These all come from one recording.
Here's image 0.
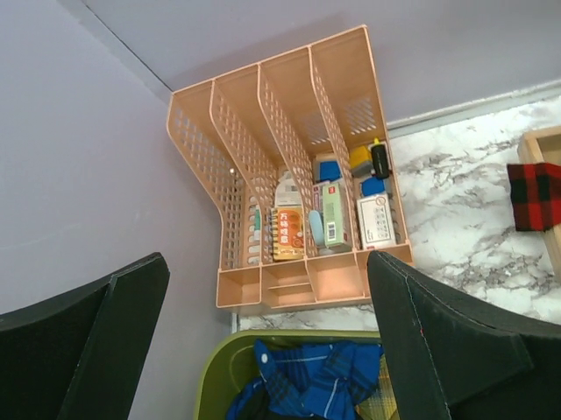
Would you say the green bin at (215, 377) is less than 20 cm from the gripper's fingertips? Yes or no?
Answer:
No
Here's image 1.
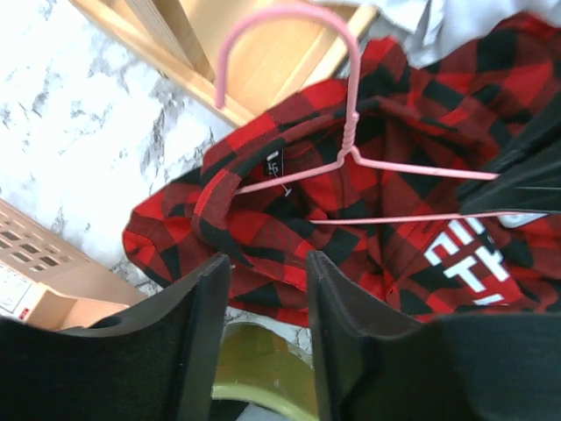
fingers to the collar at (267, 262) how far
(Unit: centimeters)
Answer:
That's about 12.9 cm.
